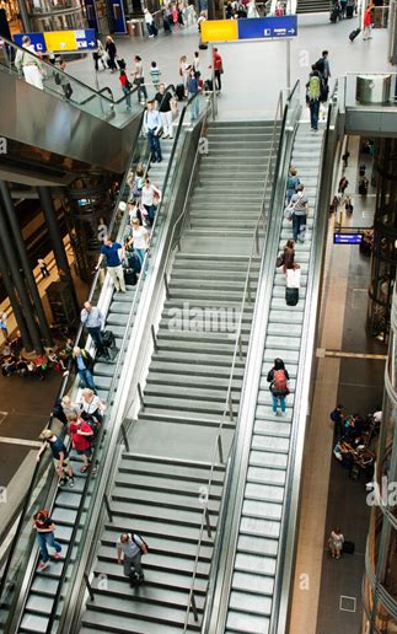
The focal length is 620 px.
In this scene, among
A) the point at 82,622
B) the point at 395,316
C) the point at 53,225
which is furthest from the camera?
the point at 53,225

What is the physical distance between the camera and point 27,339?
63.3 ft

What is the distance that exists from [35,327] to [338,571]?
455 inches

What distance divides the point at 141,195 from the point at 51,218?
20.6 feet

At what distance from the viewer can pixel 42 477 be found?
1030cm

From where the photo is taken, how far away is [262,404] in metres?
11.1

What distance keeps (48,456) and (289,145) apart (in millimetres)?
9378

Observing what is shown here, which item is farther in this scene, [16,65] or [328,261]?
[328,261]

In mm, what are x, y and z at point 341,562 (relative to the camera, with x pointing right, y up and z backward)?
(2849, -4899, -12082)

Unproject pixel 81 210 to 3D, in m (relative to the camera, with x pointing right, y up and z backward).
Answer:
(-3.93, 3.56, -21.12)

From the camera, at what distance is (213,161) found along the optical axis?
15.8m

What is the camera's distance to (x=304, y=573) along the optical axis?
1193cm

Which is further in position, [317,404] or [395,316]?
[317,404]

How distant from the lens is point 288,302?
12.1m

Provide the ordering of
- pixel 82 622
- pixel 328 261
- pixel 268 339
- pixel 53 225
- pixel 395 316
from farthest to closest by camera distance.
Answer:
pixel 328 261
pixel 53 225
pixel 268 339
pixel 82 622
pixel 395 316

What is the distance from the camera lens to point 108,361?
480 inches

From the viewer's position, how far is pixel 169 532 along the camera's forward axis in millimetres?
10052

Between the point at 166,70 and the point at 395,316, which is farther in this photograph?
the point at 166,70

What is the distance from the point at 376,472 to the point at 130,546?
3.79 metres

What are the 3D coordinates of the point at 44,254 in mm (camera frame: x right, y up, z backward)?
(-6590, 2642, -26801)

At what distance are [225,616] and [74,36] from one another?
542 inches

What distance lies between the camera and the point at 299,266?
12.1 metres

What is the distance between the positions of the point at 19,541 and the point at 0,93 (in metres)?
7.68
